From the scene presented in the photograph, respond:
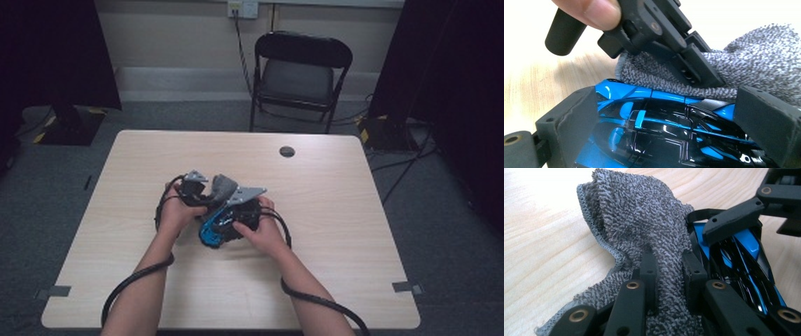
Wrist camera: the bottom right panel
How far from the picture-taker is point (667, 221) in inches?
3.37

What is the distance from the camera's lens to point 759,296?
0.287ft

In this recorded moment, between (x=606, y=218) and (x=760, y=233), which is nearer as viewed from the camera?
(x=606, y=218)

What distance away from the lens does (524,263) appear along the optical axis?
10.8 centimetres

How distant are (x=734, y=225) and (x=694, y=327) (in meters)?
0.070

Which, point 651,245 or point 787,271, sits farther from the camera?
point 787,271

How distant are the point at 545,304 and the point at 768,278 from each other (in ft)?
0.494

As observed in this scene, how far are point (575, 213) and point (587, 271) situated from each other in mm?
60

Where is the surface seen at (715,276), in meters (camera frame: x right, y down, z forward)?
(0.040, 0.015, 0.097)

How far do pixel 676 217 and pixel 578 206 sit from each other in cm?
10.0

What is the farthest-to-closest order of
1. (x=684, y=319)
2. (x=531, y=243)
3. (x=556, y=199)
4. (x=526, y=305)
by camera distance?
(x=556, y=199) → (x=531, y=243) → (x=526, y=305) → (x=684, y=319)

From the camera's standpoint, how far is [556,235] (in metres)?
0.124

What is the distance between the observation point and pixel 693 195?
18.5 centimetres

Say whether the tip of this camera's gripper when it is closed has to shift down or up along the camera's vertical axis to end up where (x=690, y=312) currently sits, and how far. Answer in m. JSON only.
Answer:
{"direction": "down", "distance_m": 0.022}

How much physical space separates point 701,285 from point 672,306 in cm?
1.7

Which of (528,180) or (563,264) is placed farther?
(528,180)

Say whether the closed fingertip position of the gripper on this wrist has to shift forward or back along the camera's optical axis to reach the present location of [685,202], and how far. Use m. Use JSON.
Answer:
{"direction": "forward", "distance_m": 0.062}

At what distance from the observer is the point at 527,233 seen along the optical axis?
120 mm

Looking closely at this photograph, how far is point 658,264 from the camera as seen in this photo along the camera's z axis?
0.256ft

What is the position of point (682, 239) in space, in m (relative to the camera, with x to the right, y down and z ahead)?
(0.018, -0.007, 0.092)

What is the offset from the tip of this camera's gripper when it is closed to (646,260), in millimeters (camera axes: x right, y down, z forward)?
(-13, -3, -35)

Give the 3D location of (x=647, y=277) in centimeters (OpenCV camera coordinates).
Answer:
(-0.2, 1.1, 6.8)

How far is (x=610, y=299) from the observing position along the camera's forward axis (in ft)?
0.265

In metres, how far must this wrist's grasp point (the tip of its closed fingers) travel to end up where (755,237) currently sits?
0.077

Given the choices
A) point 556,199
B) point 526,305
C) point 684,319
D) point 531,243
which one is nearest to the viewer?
point 684,319

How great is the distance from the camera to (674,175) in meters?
0.198

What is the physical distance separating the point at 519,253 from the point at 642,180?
104 millimetres
